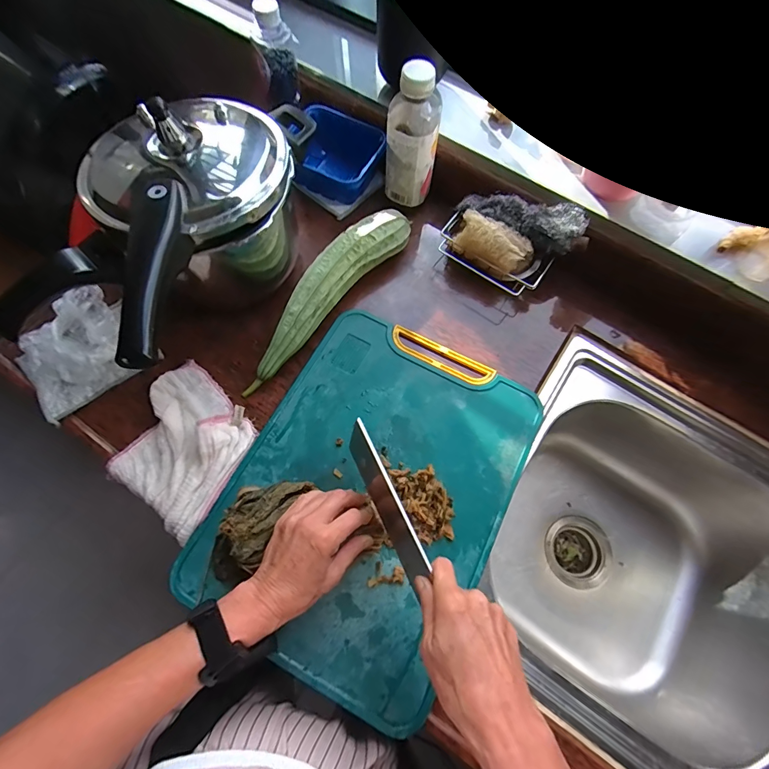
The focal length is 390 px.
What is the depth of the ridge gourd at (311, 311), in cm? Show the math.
Edges: (241, 395), (411, 229)
Real size: about 31.4 cm
Size in the image = sqrt((411 - 241)^2 + (395 - 229)^2) = 238 px
Depth = focal length * real size / size in the image = 390 * 31.4 / 238 = 51.5 cm
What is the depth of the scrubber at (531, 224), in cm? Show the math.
Edges: (456, 210), (587, 228)
Real size: about 17.8 cm
Size in the image = sqrt((587 - 456)^2 + (228 - 210)^2) = 132 px
Depth = focal length * real size / size in the image = 390 * 17.8 / 132 = 52.6 cm
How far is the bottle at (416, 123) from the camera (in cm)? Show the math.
Edges: (422, 59), (401, 206)
Real size: about 20.0 cm
Size in the image = sqrt((422 - 401)^2 + (206 - 59)^2) = 148 px
Depth = focal length * real size / size in the image = 390 * 20.0 / 148 = 52.7 cm
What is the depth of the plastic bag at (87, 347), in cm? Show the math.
Edges: (18, 367), (119, 300)
Real size: about 15.0 cm
Size in the image = sqrt((119 - 18)^2 + (367 - 300)^2) = 121 px
Depth = focal length * real size / size in the image = 390 * 15.0 / 121 = 48.3 cm
